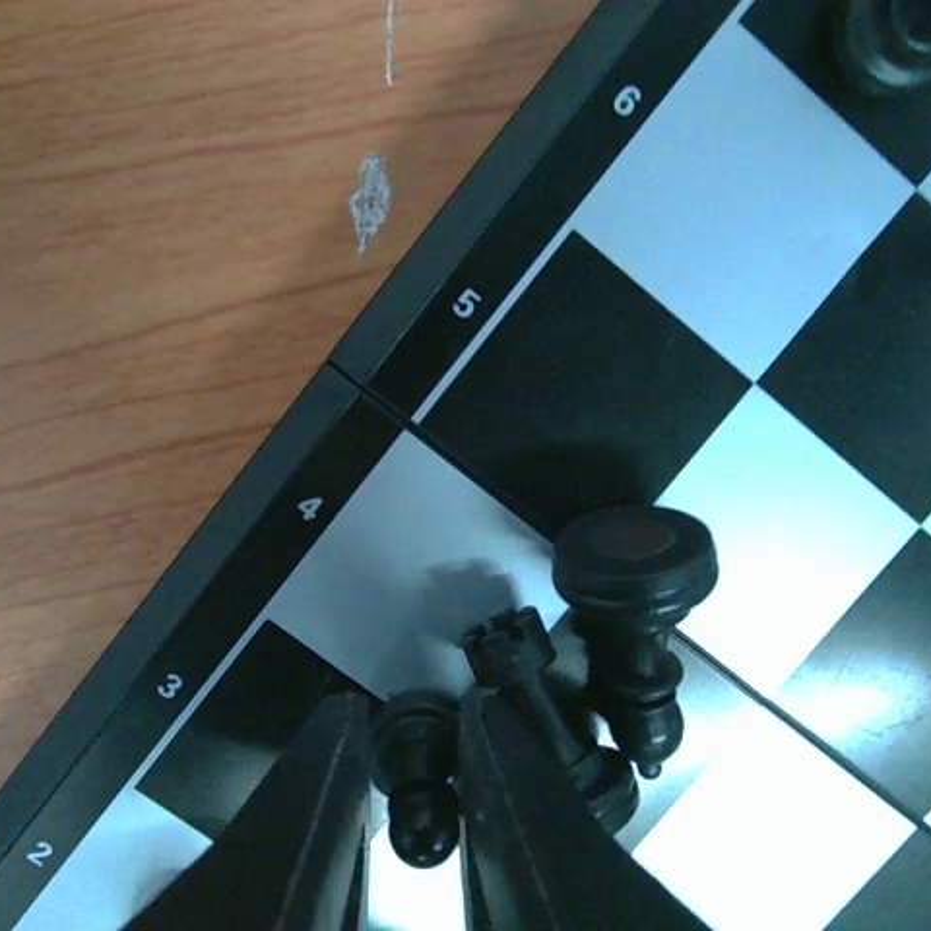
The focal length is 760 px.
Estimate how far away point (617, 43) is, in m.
0.093
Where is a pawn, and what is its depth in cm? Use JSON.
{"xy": [417, 722], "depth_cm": 9.7}
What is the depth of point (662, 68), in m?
0.093
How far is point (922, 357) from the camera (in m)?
0.099
